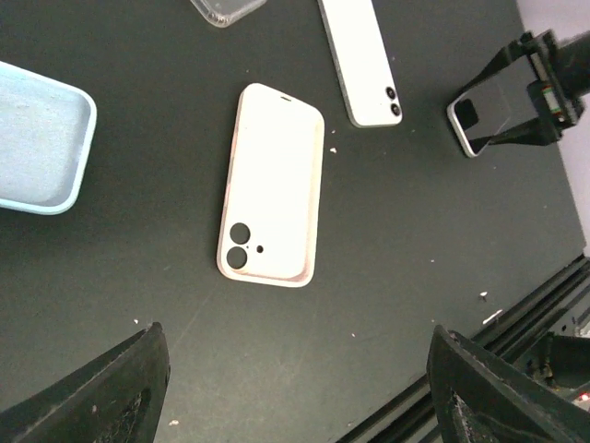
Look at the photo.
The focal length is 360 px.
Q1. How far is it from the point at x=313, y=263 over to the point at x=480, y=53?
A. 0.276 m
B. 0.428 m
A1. B

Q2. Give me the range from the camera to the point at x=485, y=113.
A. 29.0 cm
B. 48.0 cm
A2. B

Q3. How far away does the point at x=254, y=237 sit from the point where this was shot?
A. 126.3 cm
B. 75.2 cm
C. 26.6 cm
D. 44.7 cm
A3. C

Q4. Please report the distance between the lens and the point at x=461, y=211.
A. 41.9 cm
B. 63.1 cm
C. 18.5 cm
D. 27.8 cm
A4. A

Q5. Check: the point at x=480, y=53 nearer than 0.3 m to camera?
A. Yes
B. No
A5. B

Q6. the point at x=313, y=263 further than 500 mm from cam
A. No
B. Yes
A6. A

